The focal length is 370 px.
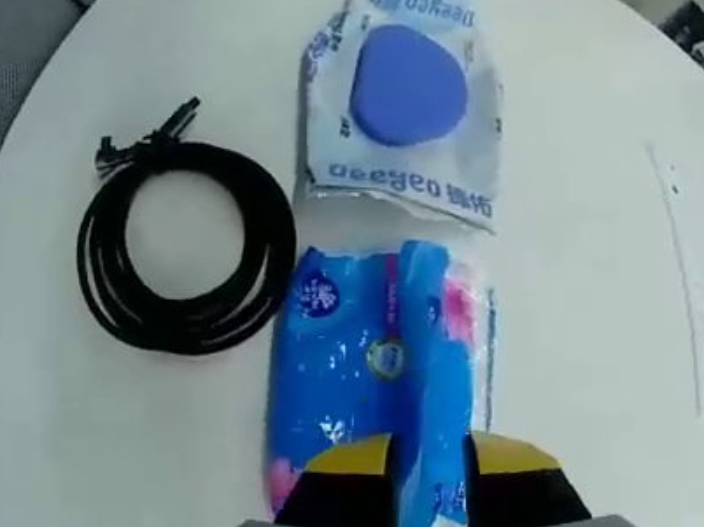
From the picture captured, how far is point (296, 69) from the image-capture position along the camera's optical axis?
0.216 m

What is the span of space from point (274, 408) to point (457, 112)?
7.70 inches

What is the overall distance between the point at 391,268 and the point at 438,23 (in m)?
0.216

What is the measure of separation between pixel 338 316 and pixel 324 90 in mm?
138

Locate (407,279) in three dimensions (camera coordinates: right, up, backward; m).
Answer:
(0.021, -0.006, -0.139)

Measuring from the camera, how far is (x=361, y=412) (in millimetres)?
138

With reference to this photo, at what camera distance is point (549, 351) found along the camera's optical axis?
18.8 cm

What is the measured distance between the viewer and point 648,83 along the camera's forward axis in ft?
1.112

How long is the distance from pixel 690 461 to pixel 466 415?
262 millimetres

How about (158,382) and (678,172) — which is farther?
(678,172)

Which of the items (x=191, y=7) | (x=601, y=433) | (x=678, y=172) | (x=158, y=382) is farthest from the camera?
(x=678, y=172)

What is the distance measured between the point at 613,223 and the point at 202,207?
0.281m

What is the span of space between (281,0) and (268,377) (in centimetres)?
26.9

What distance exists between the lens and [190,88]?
0.648ft

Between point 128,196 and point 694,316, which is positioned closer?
point 128,196

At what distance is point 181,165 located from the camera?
0.575 ft

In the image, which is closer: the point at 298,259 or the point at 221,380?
the point at 221,380

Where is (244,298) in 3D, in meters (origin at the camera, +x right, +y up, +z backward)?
(-0.049, -0.015, -0.163)

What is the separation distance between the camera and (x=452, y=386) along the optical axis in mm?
132

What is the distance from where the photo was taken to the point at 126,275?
152 millimetres

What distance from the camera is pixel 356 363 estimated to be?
14.6cm

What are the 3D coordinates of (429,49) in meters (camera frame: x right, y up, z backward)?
(0.048, 0.152, -0.228)

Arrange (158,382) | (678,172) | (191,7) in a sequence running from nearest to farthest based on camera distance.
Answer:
(158,382)
(191,7)
(678,172)
